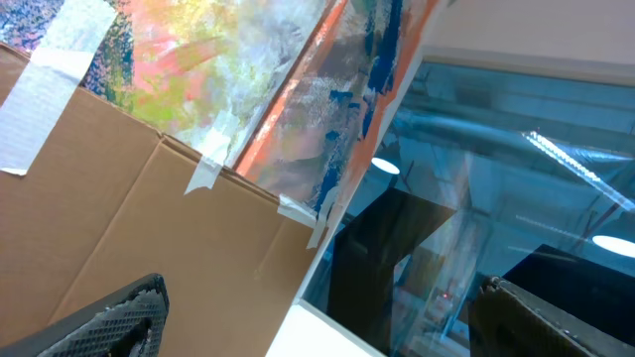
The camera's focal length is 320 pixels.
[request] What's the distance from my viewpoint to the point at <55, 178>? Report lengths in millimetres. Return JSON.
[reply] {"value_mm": 398}
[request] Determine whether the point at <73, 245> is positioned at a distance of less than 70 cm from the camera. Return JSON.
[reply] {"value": true}
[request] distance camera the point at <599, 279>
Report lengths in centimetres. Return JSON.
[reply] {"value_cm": 68.2}
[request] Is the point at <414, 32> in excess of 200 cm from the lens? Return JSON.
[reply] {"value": false}
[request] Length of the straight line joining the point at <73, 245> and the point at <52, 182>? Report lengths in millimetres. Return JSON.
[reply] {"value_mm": 95}
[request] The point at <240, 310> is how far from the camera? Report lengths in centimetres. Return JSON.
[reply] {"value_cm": 76.4}
